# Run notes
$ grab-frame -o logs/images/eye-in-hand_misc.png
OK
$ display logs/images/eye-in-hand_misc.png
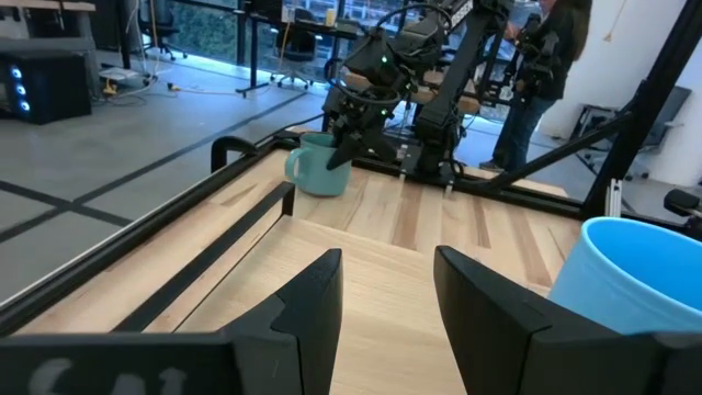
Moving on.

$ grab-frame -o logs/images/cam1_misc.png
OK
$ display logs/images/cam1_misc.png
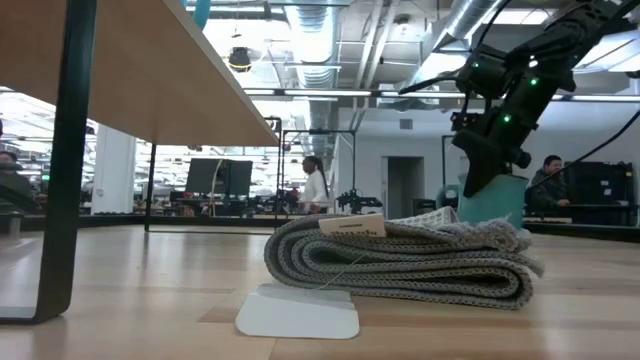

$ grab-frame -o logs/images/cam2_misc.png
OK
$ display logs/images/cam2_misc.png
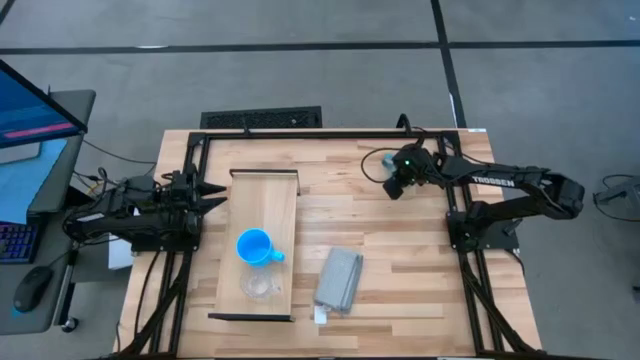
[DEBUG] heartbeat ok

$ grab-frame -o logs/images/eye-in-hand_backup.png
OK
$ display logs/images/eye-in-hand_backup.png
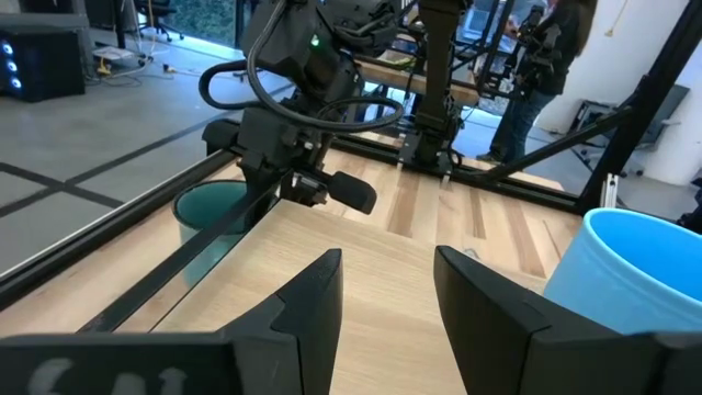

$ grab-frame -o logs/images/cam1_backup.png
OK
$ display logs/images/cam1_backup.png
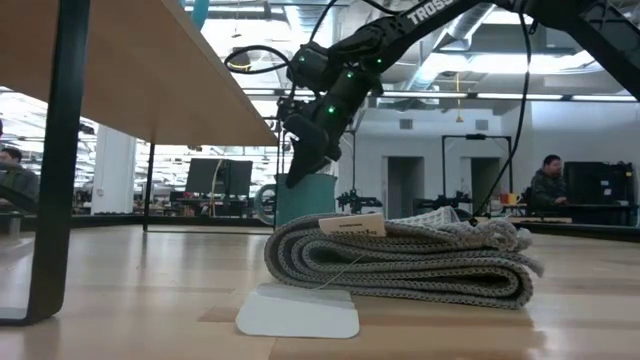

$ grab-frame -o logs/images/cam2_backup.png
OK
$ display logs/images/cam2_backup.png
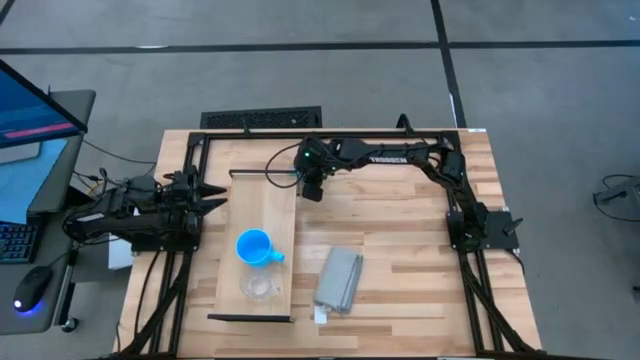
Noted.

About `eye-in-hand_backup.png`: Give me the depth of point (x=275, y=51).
Roughly 0.3 metres
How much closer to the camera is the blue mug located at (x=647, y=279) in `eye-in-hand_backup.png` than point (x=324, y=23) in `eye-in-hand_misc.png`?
4.0 metres
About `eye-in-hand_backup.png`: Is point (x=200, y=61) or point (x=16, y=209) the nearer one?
Point (x=16, y=209)
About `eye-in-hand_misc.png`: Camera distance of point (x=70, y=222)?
Roughly 1.8 metres
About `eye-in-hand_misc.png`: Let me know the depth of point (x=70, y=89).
Roughly 2.9 metres
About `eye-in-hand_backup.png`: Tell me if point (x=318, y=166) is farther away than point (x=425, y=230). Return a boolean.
False
